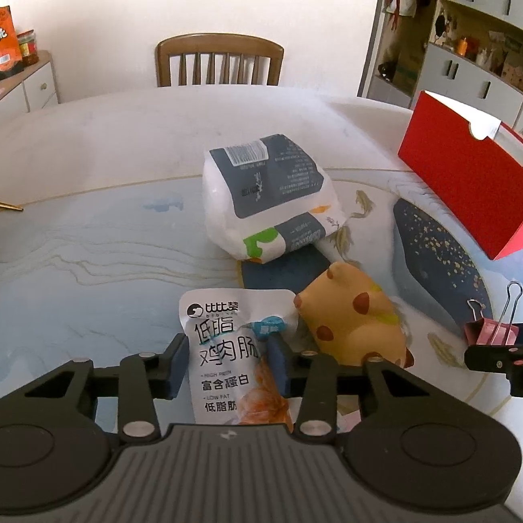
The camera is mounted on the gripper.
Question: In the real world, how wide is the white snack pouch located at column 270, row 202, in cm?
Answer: The white snack pouch located at column 270, row 202: about 7.6 centimeters.

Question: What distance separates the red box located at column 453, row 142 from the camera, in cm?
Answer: I'd estimate 25.7 centimeters.

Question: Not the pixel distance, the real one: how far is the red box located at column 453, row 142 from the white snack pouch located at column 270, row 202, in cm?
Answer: They're about 26.4 centimeters apart.

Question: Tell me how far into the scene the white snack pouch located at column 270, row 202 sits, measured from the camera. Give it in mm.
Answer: About 202 millimeters from the camera.

